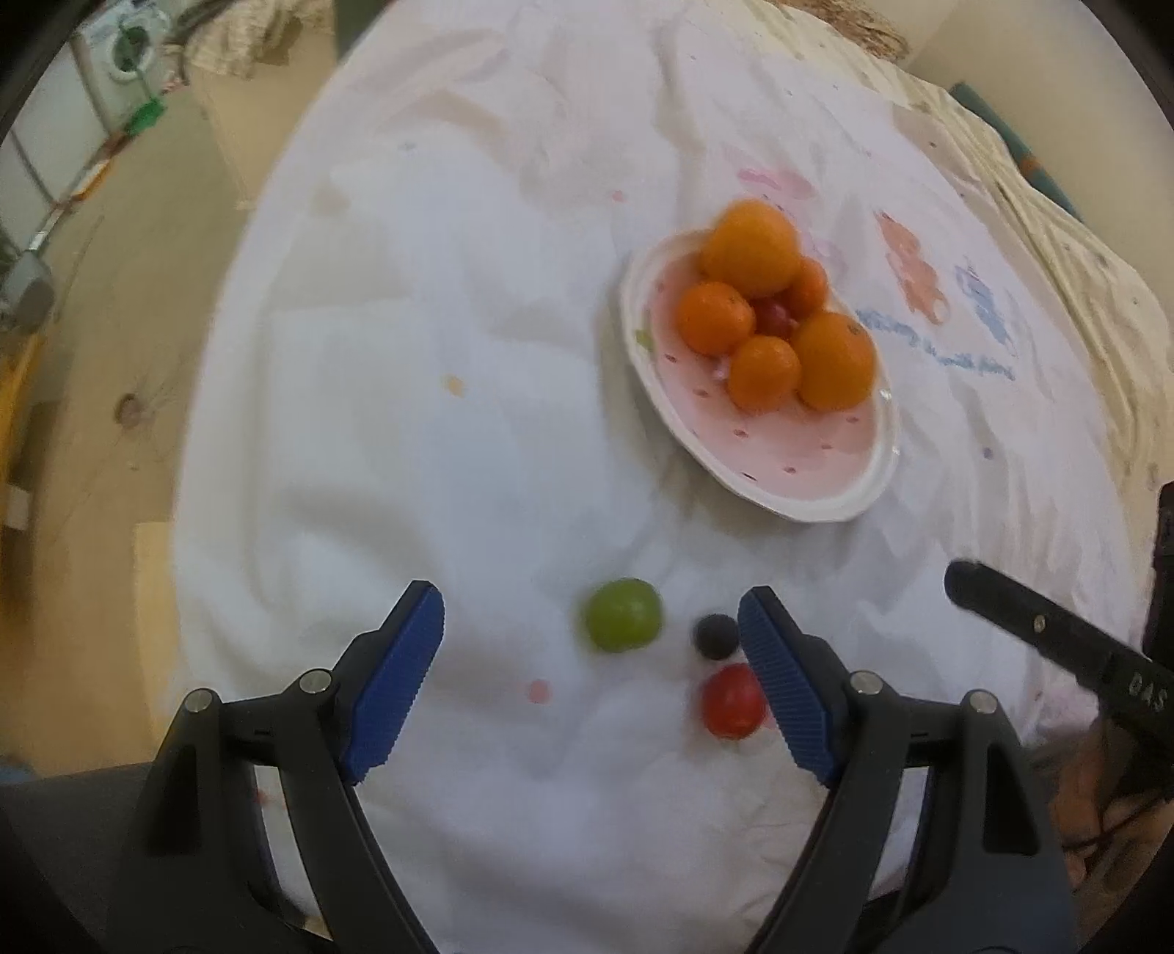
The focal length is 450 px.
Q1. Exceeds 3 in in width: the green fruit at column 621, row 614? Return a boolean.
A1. false

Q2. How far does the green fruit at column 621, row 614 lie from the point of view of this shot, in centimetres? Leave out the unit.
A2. 17.1

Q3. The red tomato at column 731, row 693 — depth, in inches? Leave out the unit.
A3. 6.8

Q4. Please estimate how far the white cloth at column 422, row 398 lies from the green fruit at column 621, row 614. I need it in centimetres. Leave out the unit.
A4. 11.7

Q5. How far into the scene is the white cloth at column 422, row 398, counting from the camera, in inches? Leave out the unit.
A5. 6.8

